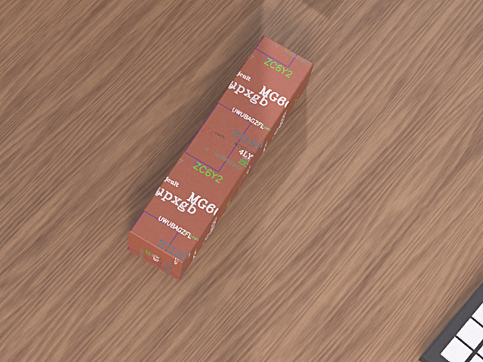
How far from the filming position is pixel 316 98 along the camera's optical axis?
3.426ft

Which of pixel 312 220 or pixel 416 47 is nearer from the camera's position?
pixel 312 220

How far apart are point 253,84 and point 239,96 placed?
0.048ft

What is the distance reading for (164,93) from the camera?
3.384 ft

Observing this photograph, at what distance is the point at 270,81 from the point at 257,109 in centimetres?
2.6

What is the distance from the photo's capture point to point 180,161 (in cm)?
96.8

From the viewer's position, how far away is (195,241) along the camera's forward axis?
94.5 cm

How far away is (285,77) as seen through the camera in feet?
3.299

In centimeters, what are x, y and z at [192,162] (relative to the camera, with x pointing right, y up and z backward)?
(-3.5, 1.3, -96.9)

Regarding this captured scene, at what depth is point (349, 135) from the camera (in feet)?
3.393

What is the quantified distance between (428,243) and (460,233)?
27mm

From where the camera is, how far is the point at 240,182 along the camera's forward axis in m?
0.991

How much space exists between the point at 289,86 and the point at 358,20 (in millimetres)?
110

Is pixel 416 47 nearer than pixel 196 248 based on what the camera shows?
No

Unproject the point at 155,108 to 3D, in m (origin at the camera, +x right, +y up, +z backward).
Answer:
(-0.066, 0.055, -1.025)

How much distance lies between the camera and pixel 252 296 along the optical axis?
0.973 meters

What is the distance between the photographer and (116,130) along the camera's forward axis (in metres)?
1.015

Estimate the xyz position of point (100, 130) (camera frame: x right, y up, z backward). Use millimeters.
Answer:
(-106, 38, -1013)

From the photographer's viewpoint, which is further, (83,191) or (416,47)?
(416,47)

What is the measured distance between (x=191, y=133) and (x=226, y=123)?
45mm

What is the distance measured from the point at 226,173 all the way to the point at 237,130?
0.115 feet
